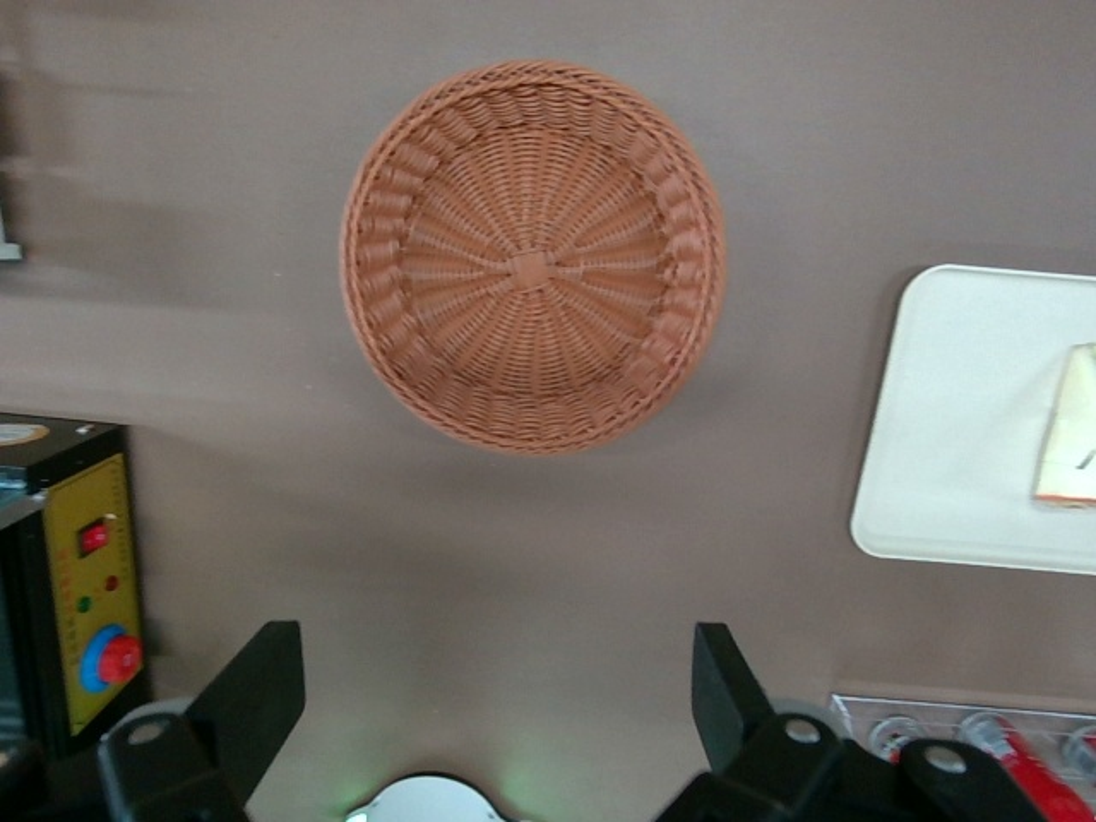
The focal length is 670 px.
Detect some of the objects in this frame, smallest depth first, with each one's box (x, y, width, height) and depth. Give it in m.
- brown wicker basket: [342, 62, 382, 392]; 0.550 m
- black and yellow machine: [0, 414, 151, 345]; 0.560 m
- white tray: [851, 265, 245, 309]; 0.569 m
- red can: [957, 712, 137, 110]; 0.640 m

